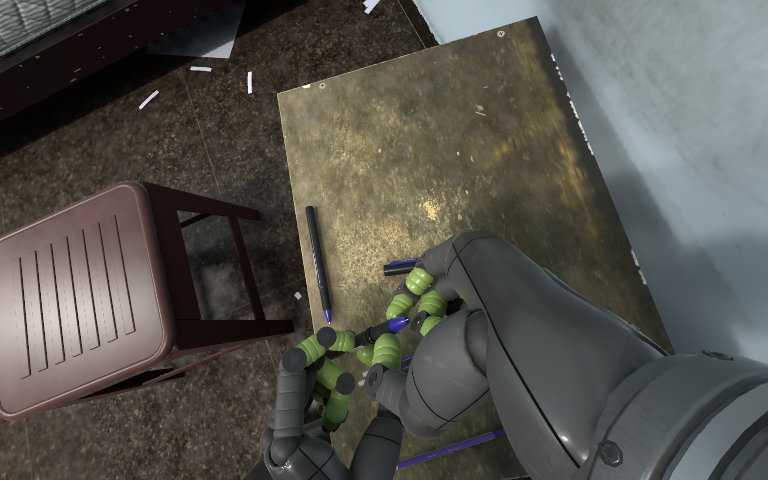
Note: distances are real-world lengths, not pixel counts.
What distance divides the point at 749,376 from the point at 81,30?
106.6 cm

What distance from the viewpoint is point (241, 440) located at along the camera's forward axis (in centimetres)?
61.9

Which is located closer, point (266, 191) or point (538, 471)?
point (538, 471)

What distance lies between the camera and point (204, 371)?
25.93 inches

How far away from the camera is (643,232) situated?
0.349 metres

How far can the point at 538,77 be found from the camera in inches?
12.50

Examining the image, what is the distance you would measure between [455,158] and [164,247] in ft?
1.451

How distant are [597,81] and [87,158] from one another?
1.243 metres

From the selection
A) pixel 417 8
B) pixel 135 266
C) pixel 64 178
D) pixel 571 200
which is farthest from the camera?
pixel 64 178

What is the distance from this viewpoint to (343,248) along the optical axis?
1.024ft

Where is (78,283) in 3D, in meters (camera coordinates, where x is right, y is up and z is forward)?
(-0.445, -0.063, 0.401)

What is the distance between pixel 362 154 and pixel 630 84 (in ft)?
0.957

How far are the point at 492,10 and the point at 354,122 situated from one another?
0.317 meters

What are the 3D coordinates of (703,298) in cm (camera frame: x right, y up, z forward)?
(36.2, -6.6, 31.2)

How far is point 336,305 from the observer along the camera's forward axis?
0.990 feet

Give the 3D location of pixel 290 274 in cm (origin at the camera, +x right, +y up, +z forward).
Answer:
(-22.9, -8.4, 67.3)

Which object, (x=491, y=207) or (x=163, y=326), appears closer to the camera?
(x=491, y=207)

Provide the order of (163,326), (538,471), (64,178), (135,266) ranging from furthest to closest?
(64,178)
(135,266)
(163,326)
(538,471)

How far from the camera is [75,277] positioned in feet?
1.324

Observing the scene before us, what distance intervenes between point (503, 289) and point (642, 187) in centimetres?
36.1

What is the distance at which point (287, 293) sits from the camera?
26.21 inches

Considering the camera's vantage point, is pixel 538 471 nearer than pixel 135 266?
Yes

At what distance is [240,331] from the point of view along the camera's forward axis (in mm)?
491
